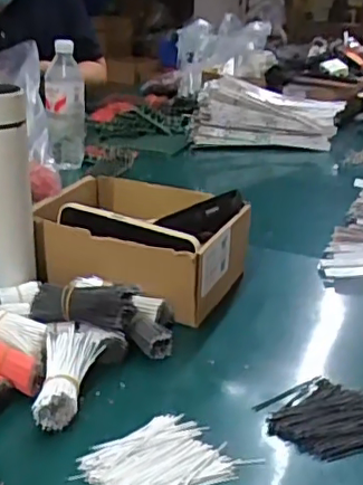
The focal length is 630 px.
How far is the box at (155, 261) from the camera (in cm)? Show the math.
Endpoints: (33, 225), (245, 268)
Real span ≈ 24.4 cm
Span in pixels = √((245 - 33)² + (268 - 225)²) = 216 px
Distance from the camera = focal length × real span / span in pixels = 630 × 24.4 / 216 = 71.2 cm
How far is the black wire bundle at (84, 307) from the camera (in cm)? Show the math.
Endpoints: (33, 298), (136, 309)
Real span ≈ 9.5 cm
Span in pixels = √((136 - 33)² + (309 - 298)²) = 104 px
Distance from the camera = focal length × real span / span in pixels = 630 × 9.5 / 104 = 57.5 cm
